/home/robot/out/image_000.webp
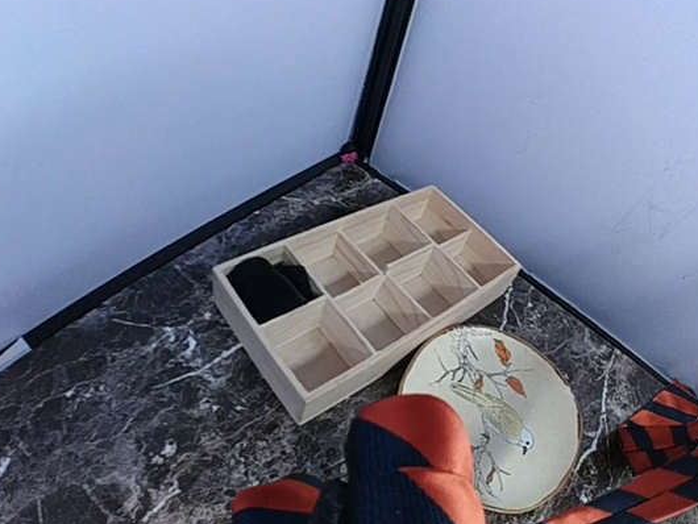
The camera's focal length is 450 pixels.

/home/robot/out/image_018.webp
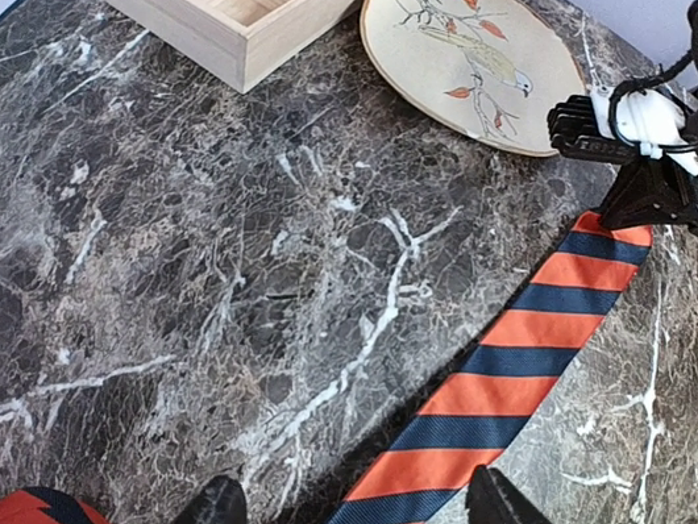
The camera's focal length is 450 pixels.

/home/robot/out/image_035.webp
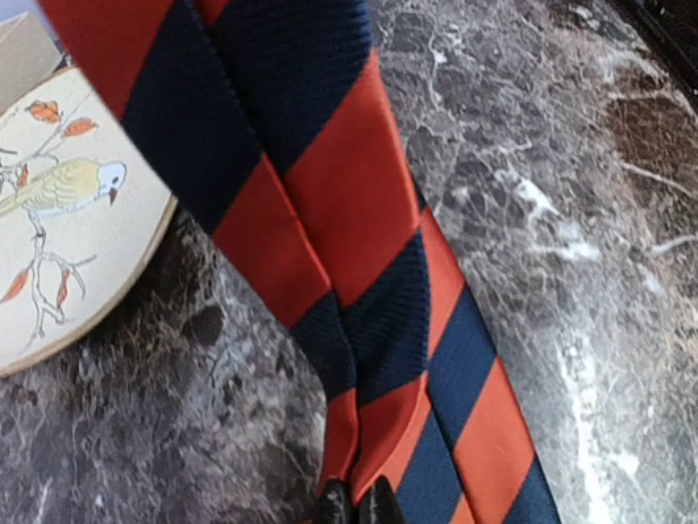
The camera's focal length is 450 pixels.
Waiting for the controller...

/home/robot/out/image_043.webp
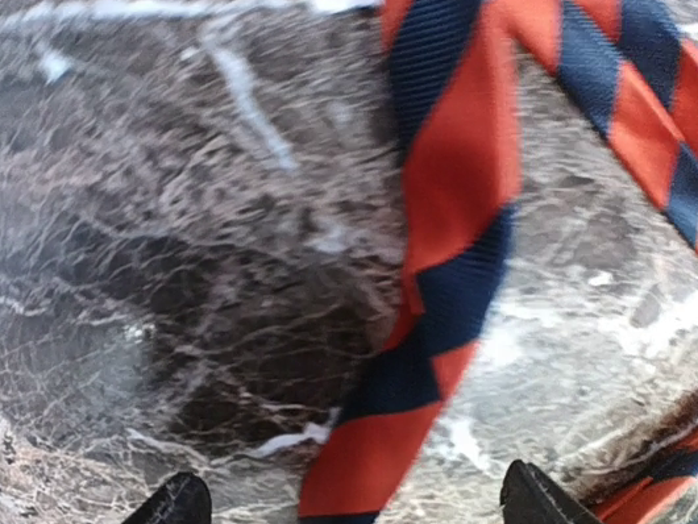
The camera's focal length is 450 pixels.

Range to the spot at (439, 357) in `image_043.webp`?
93 millimetres.
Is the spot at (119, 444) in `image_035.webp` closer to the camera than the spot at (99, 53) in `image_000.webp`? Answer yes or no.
Yes.
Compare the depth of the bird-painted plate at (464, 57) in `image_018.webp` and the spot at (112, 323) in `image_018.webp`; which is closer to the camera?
The spot at (112, 323) in `image_018.webp`.
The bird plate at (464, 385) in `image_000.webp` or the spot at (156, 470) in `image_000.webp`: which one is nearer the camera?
The spot at (156, 470) in `image_000.webp`.
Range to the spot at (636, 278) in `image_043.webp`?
130 millimetres.
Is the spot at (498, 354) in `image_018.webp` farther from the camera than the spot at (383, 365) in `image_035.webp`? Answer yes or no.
Yes.
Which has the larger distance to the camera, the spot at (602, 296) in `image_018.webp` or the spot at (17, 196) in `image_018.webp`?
The spot at (602, 296) in `image_018.webp`.
